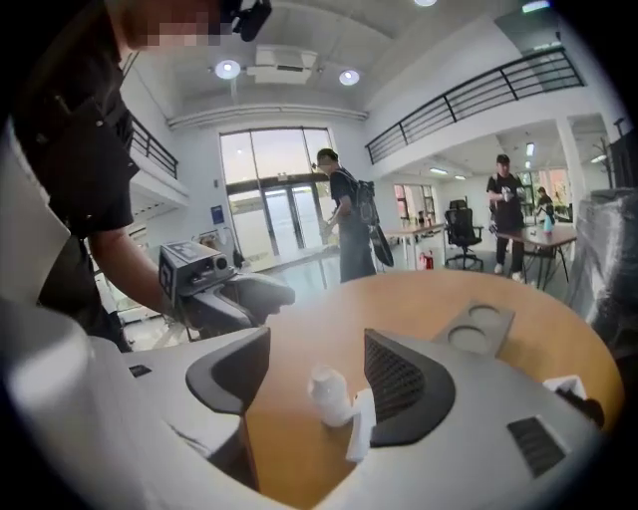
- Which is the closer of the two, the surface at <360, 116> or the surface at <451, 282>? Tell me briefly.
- The surface at <451, 282>, it seems.
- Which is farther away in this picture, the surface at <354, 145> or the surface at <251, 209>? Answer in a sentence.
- The surface at <354, 145> is more distant.
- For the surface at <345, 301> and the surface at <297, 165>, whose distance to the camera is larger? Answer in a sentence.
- The surface at <297, 165> is deeper.
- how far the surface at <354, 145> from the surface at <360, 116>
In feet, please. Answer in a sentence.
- The distance is about 5.3 ft.
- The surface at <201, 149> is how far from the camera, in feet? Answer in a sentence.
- I'd estimate 13.1 ft.
